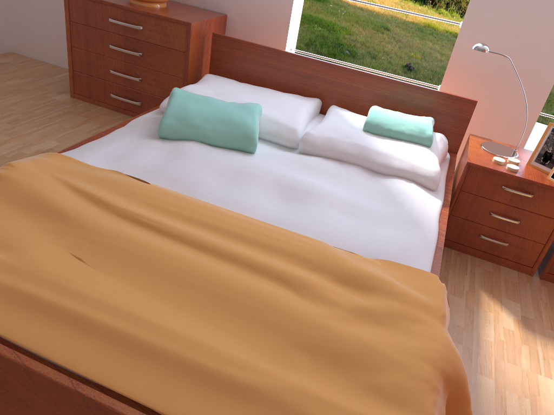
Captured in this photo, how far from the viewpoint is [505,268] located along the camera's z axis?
213 centimetres

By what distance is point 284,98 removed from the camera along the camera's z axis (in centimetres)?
240

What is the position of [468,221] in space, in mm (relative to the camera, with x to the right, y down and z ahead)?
(840, 61, 2108)

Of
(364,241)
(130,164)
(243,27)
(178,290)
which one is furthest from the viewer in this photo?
(243,27)

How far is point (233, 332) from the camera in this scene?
1.13m

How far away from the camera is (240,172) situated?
1.81 meters

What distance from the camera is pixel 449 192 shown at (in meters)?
2.04

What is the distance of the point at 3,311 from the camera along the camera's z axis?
3.55 ft

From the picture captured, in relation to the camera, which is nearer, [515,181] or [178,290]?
[178,290]

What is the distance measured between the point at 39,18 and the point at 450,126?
9.22ft

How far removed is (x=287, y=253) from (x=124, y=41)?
1884mm

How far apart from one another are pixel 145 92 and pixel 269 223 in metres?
1.62

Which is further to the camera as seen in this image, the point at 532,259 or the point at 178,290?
the point at 532,259

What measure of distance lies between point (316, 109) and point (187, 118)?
0.79 meters

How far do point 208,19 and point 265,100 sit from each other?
659 millimetres

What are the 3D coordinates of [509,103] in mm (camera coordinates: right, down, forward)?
(1199, -537, 2476)

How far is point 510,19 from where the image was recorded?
2312 millimetres

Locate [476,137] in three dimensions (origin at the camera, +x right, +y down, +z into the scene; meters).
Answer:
(0.94, -0.33, 2.25)

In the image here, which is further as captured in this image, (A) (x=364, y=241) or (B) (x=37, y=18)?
(B) (x=37, y=18)

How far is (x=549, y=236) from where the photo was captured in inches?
79.1

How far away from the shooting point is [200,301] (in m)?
1.19

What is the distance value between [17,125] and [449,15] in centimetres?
360

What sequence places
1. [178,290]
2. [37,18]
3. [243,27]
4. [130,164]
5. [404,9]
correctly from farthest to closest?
[404,9]
[37,18]
[243,27]
[130,164]
[178,290]
